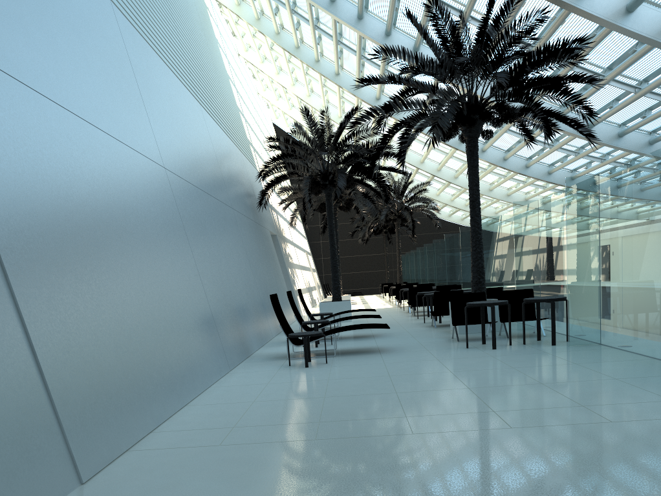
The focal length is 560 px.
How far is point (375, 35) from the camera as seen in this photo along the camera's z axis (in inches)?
723

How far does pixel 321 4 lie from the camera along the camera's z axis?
60.6 ft

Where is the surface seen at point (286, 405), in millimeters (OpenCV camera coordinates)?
(-478, 1706, 5961)

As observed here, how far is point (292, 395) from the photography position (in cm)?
651

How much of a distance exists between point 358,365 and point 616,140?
13501mm

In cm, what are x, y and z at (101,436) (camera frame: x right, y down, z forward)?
(-182, 148, 428)

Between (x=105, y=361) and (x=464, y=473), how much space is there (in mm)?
3169

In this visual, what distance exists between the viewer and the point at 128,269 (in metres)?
6.09

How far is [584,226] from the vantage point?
901 centimetres

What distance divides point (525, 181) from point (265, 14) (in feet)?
43.9

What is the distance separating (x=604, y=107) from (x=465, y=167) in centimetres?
1051

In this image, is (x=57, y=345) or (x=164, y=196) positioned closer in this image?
(x=57, y=345)

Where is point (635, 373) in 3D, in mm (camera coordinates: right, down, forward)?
(3547, 1443, 6403)

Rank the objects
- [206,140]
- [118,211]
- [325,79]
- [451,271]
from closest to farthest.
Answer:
[118,211] → [206,140] → [451,271] → [325,79]

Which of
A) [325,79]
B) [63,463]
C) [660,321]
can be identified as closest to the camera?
[63,463]

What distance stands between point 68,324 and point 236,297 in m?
6.68

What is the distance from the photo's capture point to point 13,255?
13.3 feet

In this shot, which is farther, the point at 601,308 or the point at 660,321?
the point at 601,308

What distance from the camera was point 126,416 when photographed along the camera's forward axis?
190 inches

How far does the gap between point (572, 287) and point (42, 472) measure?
7.97 m

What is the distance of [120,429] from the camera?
182 inches

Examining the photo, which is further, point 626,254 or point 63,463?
point 626,254

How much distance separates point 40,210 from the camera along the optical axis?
4.70 metres
